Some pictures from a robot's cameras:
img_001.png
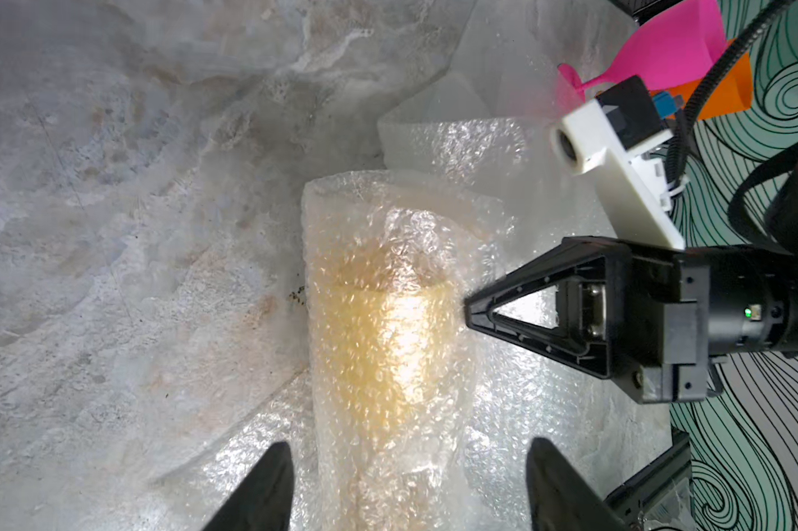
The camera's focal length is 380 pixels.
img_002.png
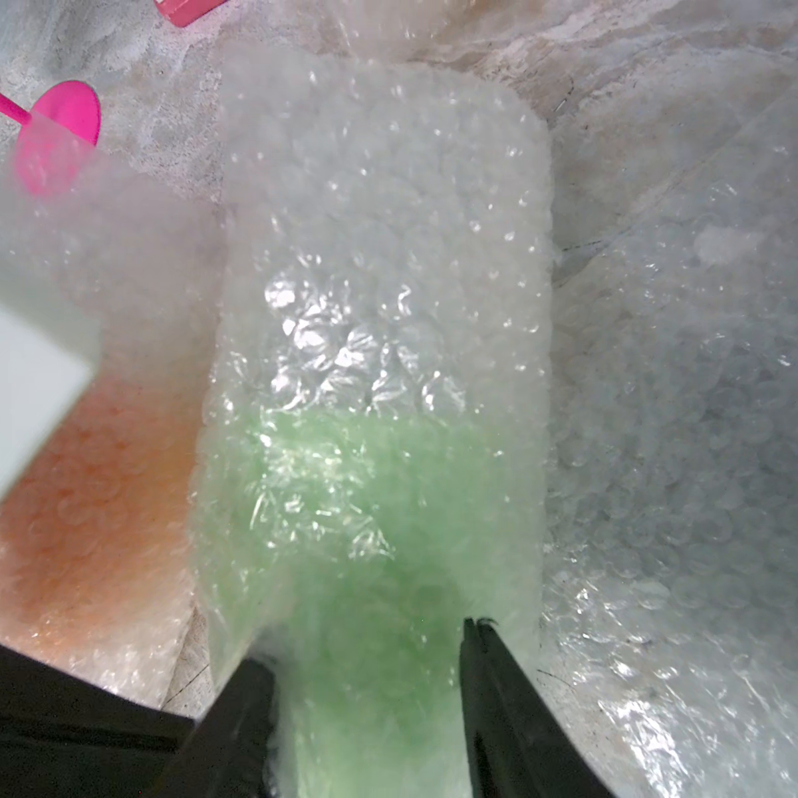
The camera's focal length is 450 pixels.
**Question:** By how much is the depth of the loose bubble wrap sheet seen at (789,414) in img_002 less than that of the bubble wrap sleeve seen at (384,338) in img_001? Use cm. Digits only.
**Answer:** 6.3

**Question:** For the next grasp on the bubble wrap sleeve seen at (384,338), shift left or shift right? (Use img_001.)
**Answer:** left

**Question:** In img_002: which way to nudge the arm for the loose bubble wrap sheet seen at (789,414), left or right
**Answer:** right

